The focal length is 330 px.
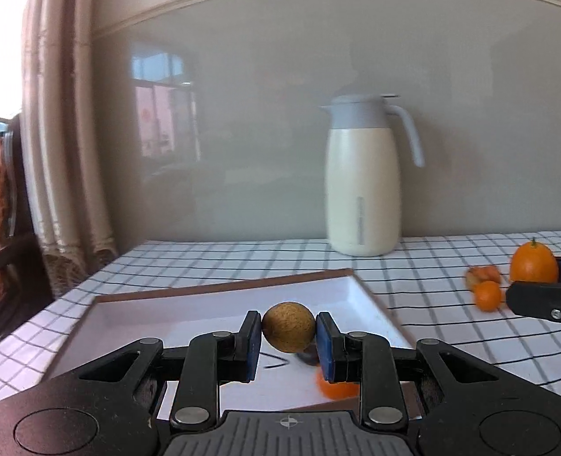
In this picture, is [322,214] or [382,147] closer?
[382,147]

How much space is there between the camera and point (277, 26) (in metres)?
0.589

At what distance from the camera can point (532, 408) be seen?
0.160 feet

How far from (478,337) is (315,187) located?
438 millimetres

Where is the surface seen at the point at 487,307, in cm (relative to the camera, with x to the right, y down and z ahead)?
(25.4, 9.6, 34.1)

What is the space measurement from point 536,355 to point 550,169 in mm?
516

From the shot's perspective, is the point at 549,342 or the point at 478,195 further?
the point at 478,195

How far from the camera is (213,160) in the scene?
0.691 metres

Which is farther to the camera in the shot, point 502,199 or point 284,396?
point 502,199

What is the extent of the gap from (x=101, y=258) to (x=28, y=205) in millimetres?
266

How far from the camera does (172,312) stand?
1.275 feet

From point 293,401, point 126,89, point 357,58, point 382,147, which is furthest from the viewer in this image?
point 126,89

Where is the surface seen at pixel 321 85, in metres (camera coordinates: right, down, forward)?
(0.079, -0.282, 0.607)

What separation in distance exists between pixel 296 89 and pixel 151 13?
0.414 meters

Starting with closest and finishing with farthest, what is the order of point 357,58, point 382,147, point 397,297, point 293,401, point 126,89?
point 293,401 < point 397,297 < point 382,147 < point 357,58 < point 126,89

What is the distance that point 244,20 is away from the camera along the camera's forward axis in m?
0.597

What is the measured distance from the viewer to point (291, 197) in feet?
2.227

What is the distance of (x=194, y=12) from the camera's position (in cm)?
60.9

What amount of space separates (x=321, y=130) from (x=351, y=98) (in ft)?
0.436

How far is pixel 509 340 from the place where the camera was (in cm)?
28.7

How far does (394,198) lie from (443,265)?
14.3 cm

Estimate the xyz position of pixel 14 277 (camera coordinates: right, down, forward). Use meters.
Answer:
(-0.693, 0.119, 0.647)

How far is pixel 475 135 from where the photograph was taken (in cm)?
57.0
